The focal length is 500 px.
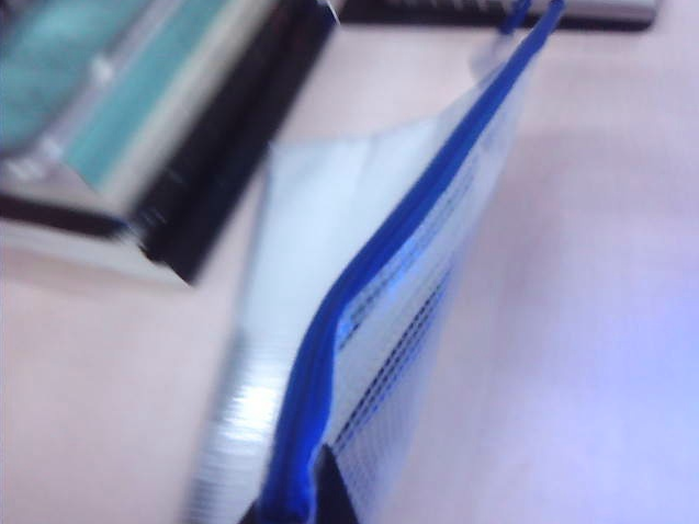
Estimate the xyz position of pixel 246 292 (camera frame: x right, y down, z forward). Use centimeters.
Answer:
(-6.7, 2.0, 32.6)

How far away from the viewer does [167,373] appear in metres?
0.306

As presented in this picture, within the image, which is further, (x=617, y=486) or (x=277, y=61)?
(x=277, y=61)

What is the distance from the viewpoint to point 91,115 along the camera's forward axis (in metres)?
0.300

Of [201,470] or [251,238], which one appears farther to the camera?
[251,238]

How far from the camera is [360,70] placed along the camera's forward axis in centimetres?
42.8

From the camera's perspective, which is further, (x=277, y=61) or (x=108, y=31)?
(x=277, y=61)

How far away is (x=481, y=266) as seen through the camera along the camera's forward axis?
0.304 m

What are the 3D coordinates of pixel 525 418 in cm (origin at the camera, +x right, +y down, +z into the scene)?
(9.0, 8.0, 25.3)

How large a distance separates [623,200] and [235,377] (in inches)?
10.31

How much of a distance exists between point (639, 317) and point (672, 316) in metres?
0.016

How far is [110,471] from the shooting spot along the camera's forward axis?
11.01 inches

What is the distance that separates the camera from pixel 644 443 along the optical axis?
237 mm

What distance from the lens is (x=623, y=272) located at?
0.285 meters

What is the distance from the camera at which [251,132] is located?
0.380m

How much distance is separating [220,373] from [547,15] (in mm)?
366

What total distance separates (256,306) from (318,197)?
0.303 ft

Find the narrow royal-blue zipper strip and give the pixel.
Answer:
[376,257]
